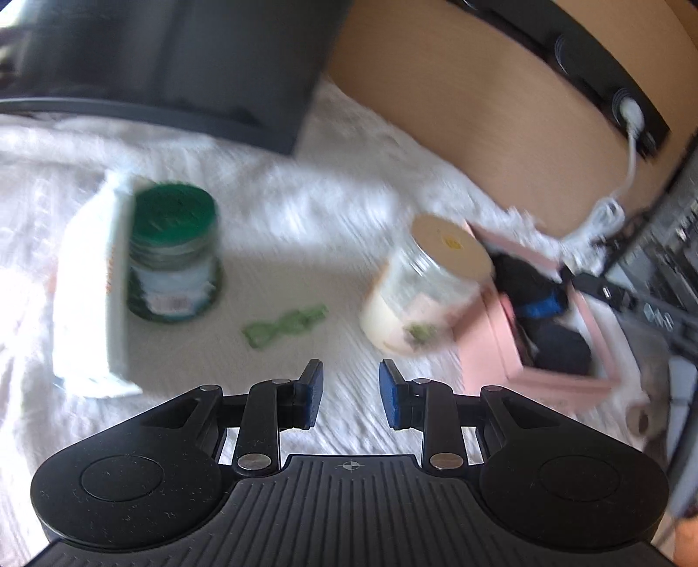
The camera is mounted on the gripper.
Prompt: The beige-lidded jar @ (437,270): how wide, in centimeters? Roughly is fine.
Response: 7 centimeters

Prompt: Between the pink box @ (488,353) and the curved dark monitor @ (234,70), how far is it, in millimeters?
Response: 330 millimeters

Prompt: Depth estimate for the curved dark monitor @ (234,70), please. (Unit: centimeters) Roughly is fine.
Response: 22 centimeters

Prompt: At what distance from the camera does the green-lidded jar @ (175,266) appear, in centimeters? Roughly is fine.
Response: 18 centimeters

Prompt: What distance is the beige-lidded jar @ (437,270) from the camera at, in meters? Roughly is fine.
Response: 0.21 meters

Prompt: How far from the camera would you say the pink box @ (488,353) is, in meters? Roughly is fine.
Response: 0.26 meters

